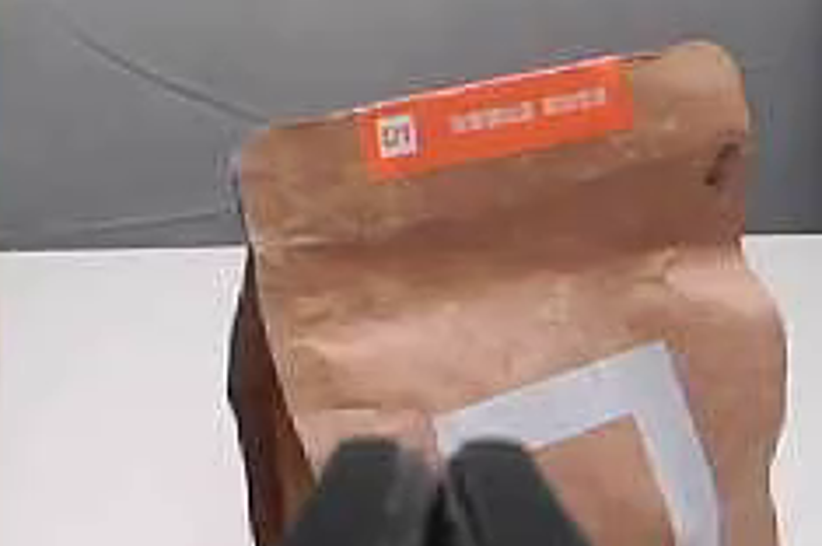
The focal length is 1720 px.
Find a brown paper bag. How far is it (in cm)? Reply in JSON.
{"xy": [491, 260], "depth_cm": 37.9}
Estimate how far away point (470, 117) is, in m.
0.370
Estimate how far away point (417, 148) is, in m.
0.365
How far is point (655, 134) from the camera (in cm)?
39.2
